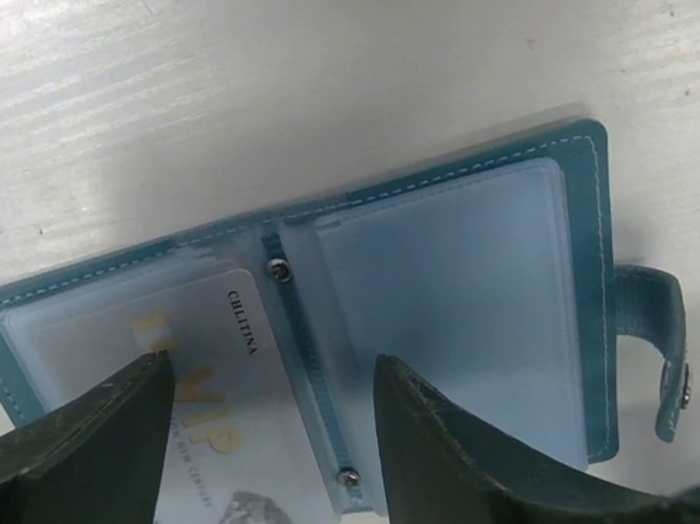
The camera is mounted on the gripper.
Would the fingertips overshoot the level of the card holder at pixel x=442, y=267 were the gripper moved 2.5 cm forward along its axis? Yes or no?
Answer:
Yes.
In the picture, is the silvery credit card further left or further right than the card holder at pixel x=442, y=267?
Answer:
left
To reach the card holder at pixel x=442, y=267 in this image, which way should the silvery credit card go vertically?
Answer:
up
